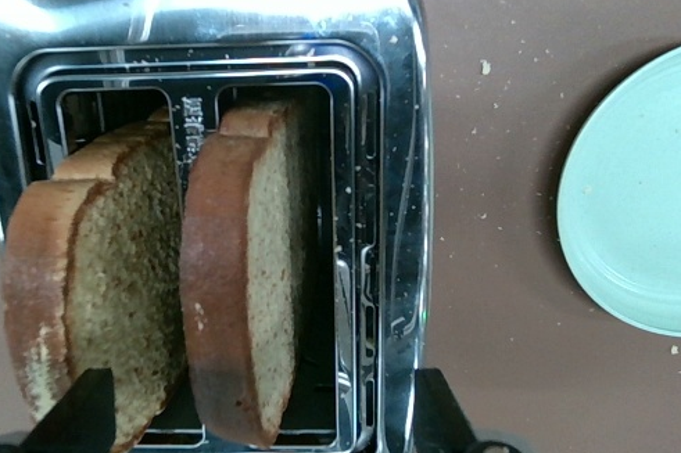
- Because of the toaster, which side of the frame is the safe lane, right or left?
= right
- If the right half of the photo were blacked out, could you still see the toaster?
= yes
